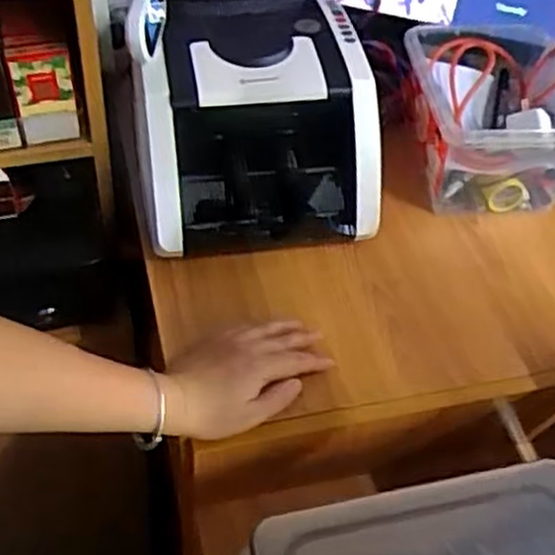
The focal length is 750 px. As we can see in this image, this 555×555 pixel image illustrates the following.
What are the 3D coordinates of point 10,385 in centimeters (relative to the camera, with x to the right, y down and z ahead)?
(-17.2, 7.0, 47.9)

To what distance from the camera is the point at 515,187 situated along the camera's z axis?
2.619 ft

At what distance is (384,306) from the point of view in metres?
0.714

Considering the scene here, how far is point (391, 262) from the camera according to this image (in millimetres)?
768

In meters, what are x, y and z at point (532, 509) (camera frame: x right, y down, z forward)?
(0.192, 0.174, 0.578)

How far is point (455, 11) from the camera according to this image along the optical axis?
0.880 m

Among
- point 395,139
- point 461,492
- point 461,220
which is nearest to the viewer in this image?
point 461,492

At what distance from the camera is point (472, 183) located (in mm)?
797

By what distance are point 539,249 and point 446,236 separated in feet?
0.312

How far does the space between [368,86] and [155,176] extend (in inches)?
8.60

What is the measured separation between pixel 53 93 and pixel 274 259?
0.262 m

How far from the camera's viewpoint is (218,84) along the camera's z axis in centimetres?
69.9

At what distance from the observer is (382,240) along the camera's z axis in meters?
0.780

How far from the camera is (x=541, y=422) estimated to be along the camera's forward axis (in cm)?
71.4

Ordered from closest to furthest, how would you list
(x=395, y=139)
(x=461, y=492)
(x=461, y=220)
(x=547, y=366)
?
1. (x=461, y=492)
2. (x=547, y=366)
3. (x=461, y=220)
4. (x=395, y=139)

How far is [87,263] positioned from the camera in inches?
30.19

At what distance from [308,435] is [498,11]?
0.538 metres

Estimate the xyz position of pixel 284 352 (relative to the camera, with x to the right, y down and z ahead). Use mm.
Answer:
(6, 63, 638)

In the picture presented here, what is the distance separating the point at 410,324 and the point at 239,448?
203 mm

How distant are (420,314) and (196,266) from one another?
220 mm

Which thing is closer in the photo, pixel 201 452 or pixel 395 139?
pixel 201 452

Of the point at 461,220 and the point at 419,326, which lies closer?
the point at 419,326

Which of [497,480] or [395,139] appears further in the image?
[395,139]
